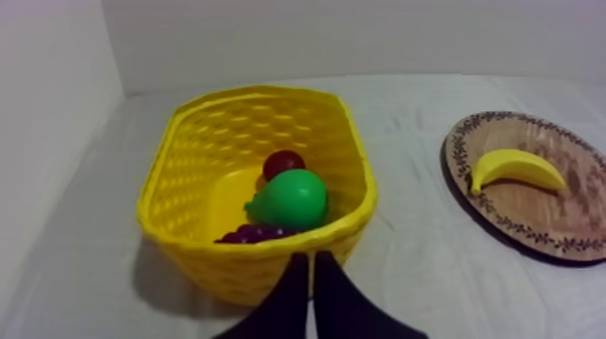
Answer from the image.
The estimated depth of the spot at (x=91, y=102) from the camera is 0.53 meters.
Of the spot at (x=34, y=92) and the spot at (x=518, y=271), the more remote from the camera is the spot at (x=34, y=92).
The depth of the spot at (x=565, y=147) is 0.43 meters.
Looking through the camera, the spot at (x=145, y=90) is about 0.65 meters away.
The camera sees the spot at (x=524, y=177) at a depth of 0.38 meters.
From where the picture was taken, the spot at (x=158, y=302) is about 0.30 meters away.
The vector from the spot at (x=565, y=147) to the spot at (x=518, y=271) has a length of 0.27 meters.
